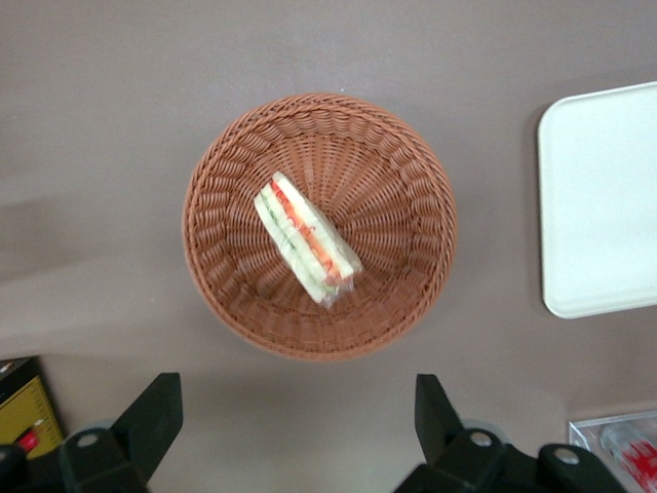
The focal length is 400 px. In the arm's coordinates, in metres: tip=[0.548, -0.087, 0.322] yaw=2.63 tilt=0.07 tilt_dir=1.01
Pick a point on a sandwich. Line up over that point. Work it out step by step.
Sandwich: at (307, 252)
Going straight down, the gripper lands at: (317, 254)
Offset right in the image: about -0.010 m
Offset up in the image: about 0.000 m
Image right, in the arm's axes = (cos(yaw), sin(yaw)) = (cos(2.63), sin(2.63)) = (-0.872, 0.490)
Image up, in the arm's axes = (-sin(yaw), cos(yaw)) = (-0.490, -0.872)
Move = offset right * image right + offset up * image up = -0.010 * (-0.872, 0.490) + 0.000 * (-0.490, -0.872) = (0.009, -0.005) m
New position = tip + move = (0.548, -0.087) + (0.009, -0.005) = (0.557, -0.092) m
Distance to move = sqrt(0.009^2 + (-0.005)^2) = 0.010 m
Lined up before the move (within 0.02 m)? 0.010 < 0.02, so yes
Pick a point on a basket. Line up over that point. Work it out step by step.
Basket: at (416, 205)
Going straight down, the gripper lands at: (317, 254)
Offset right in the image: about 0.109 m
Offset up in the image: about 0.034 m
Image right, in the arm's axes = (cos(yaw), sin(yaw)) = (cos(2.63), sin(2.63)) = (-0.872, 0.490)
Image up, in the arm's axes = (-sin(yaw), cos(yaw)) = (-0.490, -0.872)
Move = offset right * image right + offset up * image up = 0.109 * (-0.872, 0.490) + 0.034 * (-0.490, -0.872) = (-0.112, 0.024) m
New position = tip + move = (0.548, -0.087) + (-0.112, 0.024) = (0.436, -0.063) m
Distance to move = sqrt((-0.112)^2 + 0.024^2) = 0.115 m
Lined up before the move (within 0.02 m)? 0.115 >= 0.02, so no
